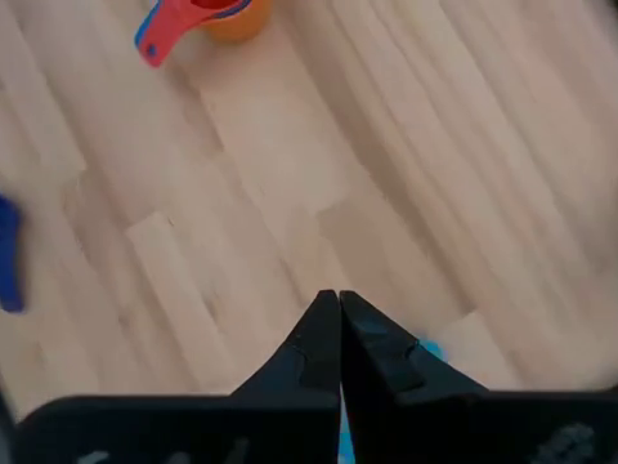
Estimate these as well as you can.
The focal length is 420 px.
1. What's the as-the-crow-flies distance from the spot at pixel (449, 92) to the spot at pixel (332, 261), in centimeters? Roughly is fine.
Looks like 20 cm.
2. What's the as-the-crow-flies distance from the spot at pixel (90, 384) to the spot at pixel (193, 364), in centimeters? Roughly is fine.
Looks like 11 cm.
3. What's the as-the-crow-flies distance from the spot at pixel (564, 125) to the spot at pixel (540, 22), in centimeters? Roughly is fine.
Looks like 10 cm.
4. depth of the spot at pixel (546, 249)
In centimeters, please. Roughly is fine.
It's about 39 cm away.
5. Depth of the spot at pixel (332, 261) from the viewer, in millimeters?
Maybe 409 mm.
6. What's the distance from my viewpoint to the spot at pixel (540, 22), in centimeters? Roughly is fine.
It's 41 cm away.
